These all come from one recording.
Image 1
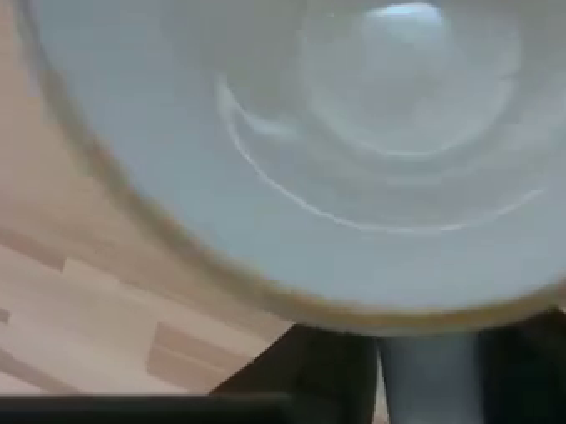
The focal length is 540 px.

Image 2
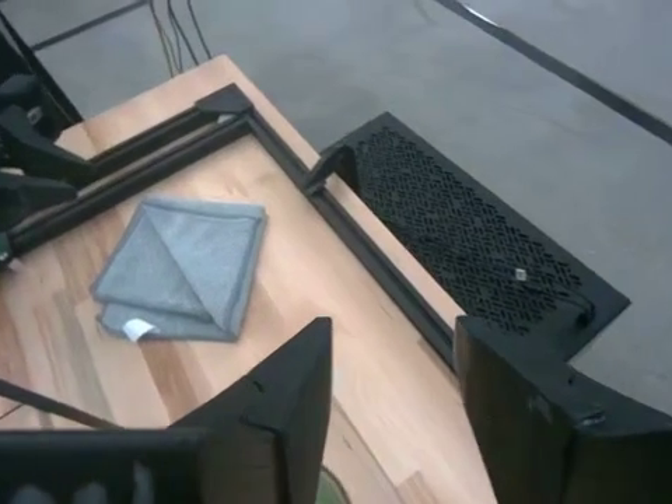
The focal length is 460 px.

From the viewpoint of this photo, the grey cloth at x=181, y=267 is 47 centimeters away.
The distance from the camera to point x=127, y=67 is 217 centimeters.
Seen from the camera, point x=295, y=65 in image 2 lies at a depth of 209 centimeters.
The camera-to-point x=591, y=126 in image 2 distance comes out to 166 centimeters.
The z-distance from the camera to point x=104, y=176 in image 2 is 57 centimeters.
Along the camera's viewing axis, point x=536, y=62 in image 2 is 189 centimeters out.
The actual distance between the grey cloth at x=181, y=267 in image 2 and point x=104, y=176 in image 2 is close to 19 centimeters.
